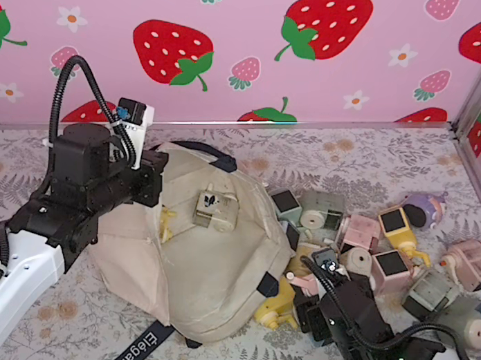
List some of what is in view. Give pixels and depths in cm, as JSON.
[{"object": "mint green pencil sharpener", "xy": [287, 206], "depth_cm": 99.5}, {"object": "pale green pencil sharpener", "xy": [434, 286], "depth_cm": 90.7}, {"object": "purple pencil sharpener", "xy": [424, 209], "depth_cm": 100.0}, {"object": "cream canvas tote bag", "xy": [196, 251], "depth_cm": 103.6}, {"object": "grey green pencil sharpener", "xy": [322, 213], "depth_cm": 100.6}, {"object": "white panda pencil sharpener", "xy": [214, 210], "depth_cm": 101.3}]
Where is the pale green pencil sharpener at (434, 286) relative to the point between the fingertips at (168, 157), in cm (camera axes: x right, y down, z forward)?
47.2, 22.9, 11.3
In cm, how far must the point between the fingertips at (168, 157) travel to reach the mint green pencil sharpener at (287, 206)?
31.4
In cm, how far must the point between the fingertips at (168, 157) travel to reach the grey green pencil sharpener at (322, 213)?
37.9
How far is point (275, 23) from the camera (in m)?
1.062
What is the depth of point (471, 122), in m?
1.243
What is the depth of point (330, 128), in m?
1.231
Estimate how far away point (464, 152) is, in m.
1.250
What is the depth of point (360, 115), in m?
1.261
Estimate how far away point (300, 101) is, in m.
1.227
